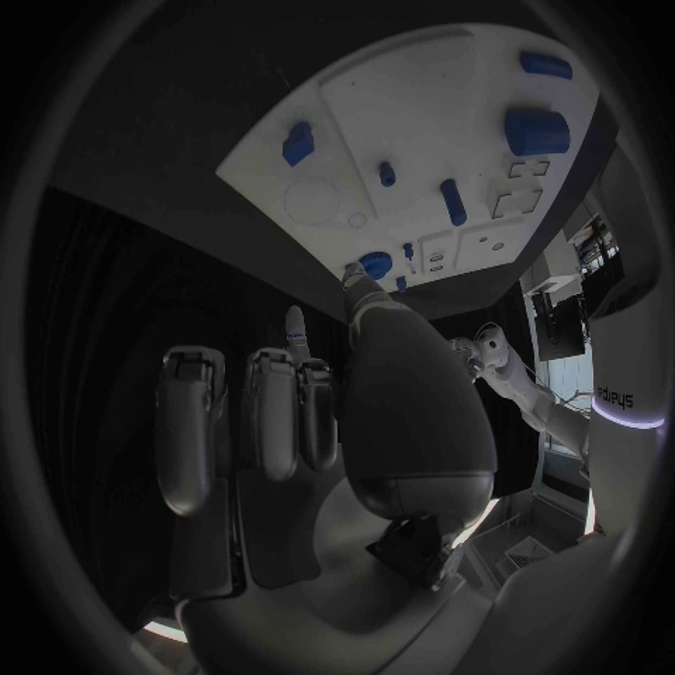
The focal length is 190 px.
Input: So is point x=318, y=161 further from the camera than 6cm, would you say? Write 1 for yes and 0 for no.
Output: 1
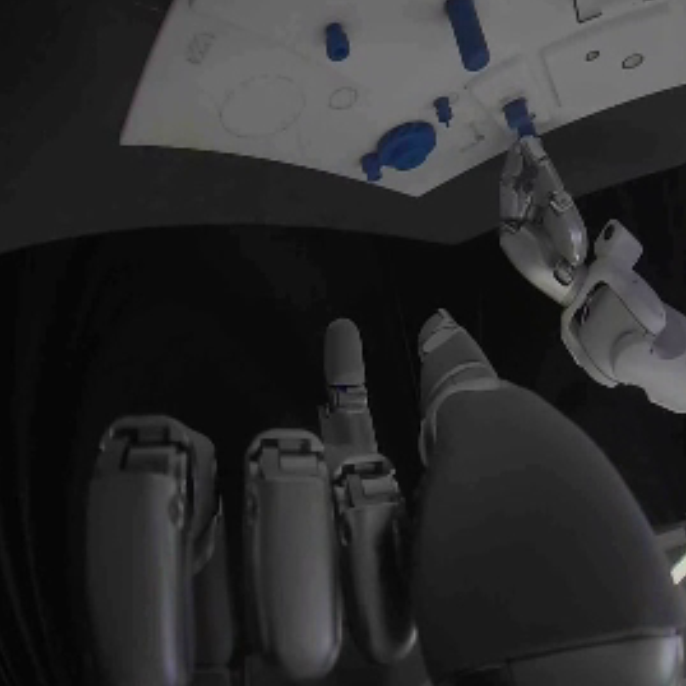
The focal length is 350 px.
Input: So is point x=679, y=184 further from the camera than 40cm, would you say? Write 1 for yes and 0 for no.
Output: 1
